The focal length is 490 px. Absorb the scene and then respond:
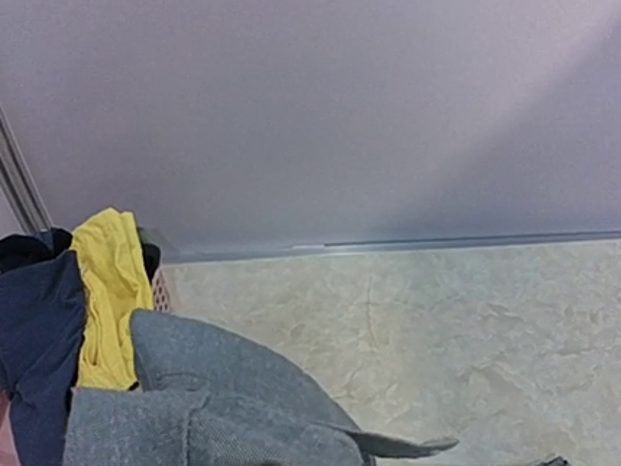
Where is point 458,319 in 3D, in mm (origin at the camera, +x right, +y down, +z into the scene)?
(179, 104, 573)

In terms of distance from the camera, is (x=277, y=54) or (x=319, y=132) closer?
(x=277, y=54)

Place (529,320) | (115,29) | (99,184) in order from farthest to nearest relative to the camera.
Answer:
(99,184) > (529,320) > (115,29)

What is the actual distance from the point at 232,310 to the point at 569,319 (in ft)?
1.402

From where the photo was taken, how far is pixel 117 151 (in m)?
0.581

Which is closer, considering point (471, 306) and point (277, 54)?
point (277, 54)

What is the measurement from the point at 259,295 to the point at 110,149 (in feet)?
0.867

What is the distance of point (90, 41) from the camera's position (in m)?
0.480

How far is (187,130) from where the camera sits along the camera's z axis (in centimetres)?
56.5

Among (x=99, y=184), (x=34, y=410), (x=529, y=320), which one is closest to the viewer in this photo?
(x=34, y=410)

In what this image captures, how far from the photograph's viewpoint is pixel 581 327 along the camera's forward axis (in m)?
0.547

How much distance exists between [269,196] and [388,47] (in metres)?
0.244

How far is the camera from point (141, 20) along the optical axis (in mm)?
469

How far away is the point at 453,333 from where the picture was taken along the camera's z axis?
21.97 inches

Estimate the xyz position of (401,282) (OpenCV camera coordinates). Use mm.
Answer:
(116, 64, 620)

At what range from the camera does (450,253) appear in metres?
0.653

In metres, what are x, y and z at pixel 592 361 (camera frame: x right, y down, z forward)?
(0.338, 0.153, 0.511)

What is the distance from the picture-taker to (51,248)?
1.520ft

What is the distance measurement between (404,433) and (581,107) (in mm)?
443

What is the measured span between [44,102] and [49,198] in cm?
15.4

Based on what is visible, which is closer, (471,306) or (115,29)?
(115,29)

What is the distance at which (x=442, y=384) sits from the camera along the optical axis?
509mm

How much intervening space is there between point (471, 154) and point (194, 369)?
0.541 metres
